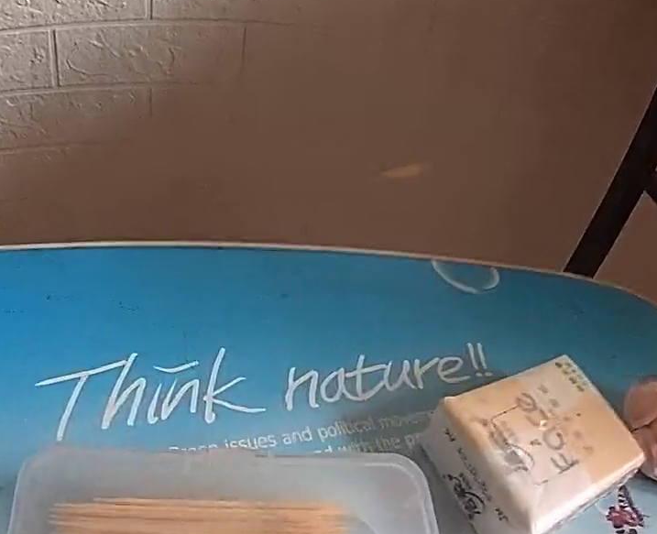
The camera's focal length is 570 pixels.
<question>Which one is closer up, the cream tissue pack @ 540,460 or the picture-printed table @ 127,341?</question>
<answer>Closer: the cream tissue pack</answer>
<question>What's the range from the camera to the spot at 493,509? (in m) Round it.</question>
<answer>It's roughly 0.14 m from the lens.</answer>
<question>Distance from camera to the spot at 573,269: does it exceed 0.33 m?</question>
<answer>yes</answer>
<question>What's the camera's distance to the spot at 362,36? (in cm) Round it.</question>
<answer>Roughly 59 cm.</answer>
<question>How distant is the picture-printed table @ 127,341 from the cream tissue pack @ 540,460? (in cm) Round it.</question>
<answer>Around 13 cm, point to point.</answer>
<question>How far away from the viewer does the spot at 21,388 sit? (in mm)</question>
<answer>Approximately 149 mm.</answer>
